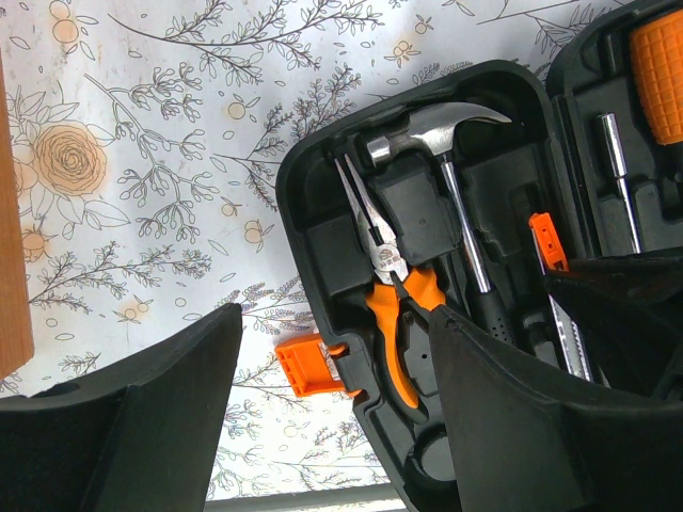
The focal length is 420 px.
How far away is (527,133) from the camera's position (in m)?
0.211

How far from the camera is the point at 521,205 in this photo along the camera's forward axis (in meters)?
0.219

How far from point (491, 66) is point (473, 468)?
0.573ft

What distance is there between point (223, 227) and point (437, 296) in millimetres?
126

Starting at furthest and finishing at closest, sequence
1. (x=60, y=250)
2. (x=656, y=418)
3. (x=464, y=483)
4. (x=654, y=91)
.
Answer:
1. (x=60, y=250)
2. (x=654, y=91)
3. (x=464, y=483)
4. (x=656, y=418)

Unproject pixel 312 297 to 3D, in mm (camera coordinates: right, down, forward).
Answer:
(-17, 19, 217)

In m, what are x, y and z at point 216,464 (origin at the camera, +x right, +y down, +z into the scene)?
(-0.086, 0.136, 0.276)

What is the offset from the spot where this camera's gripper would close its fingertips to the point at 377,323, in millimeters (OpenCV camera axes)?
(22, 16, 83)

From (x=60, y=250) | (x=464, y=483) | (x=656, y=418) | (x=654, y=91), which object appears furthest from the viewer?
(x=60, y=250)

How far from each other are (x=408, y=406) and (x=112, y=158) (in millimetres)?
218

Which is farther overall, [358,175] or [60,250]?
[60,250]

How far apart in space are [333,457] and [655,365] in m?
0.200

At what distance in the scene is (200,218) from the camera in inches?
9.32

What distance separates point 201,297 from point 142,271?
0.037 m

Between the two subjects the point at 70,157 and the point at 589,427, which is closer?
the point at 589,427

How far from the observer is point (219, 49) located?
216 mm

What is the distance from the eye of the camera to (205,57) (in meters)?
0.217

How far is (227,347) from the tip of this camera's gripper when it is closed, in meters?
0.039

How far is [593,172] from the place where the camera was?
8.85 inches

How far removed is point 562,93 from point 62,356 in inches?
12.50

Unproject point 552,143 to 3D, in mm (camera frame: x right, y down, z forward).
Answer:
(103, -58, 203)

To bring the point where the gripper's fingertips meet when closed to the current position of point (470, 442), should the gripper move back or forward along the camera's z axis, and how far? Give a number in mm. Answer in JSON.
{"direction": "back", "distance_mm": 47}

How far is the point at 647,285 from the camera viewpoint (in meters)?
0.144

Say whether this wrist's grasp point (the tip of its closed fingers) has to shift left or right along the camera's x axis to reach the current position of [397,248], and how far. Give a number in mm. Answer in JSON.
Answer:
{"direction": "right", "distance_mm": 32}

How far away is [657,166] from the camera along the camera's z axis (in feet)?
0.745

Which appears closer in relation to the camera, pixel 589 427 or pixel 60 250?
pixel 589 427

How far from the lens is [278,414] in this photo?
0.269 metres
